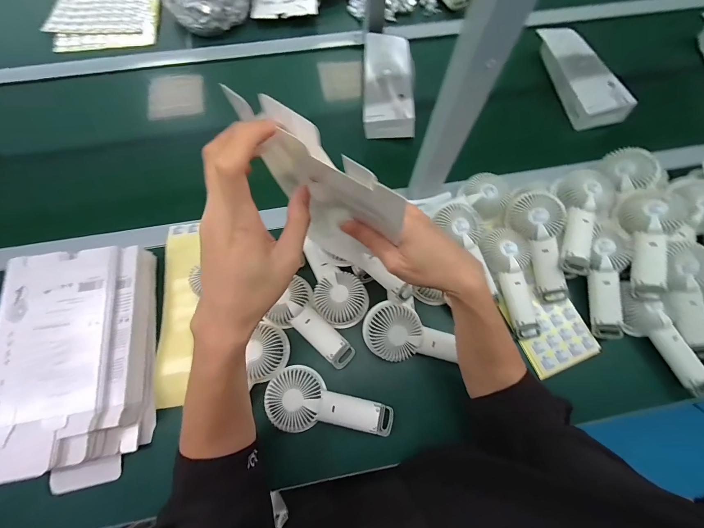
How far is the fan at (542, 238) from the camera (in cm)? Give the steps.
Opposite edges: (542, 190), (545, 302)
Real span ≈ 19.1 cm
Span in the image = √((545 − 542)² + (302 − 190)²) = 112 px
Focal length ≈ 300 px
Distance from the camera = focal length × real span / span in the image = 300 × 19.1 / 112 = 51.2 cm
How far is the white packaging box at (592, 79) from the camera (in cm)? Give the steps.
Opposite edges: (564, 27), (609, 125)
Real span ≈ 23.3 cm
Span in the image = √((609 − 564)² + (125 − 27)²) = 108 px
Distance from the camera = focal length × real span / span in the image = 300 × 23.3 / 108 = 64.7 cm
